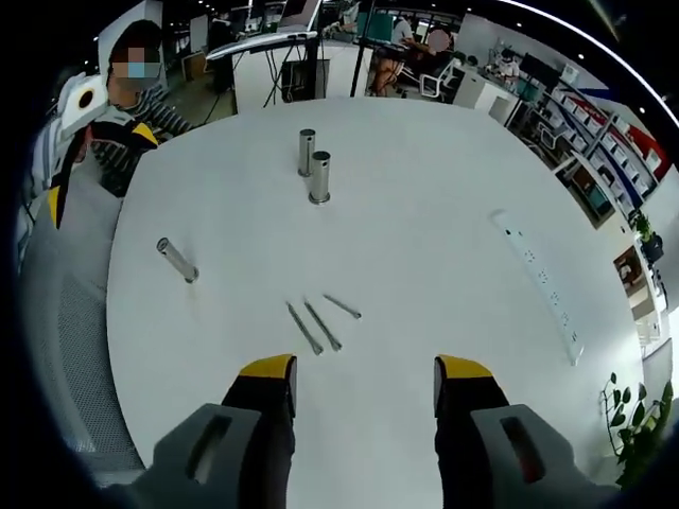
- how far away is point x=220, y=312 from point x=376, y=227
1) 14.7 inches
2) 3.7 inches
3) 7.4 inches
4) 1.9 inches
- 3) 7.4 inches
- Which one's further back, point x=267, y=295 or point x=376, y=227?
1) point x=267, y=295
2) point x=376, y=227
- 2) point x=376, y=227
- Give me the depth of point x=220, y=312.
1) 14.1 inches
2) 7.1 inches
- 2) 7.1 inches
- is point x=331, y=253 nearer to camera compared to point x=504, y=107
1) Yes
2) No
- 1) Yes
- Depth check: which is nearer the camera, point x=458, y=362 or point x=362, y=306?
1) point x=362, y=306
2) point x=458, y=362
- 2) point x=458, y=362
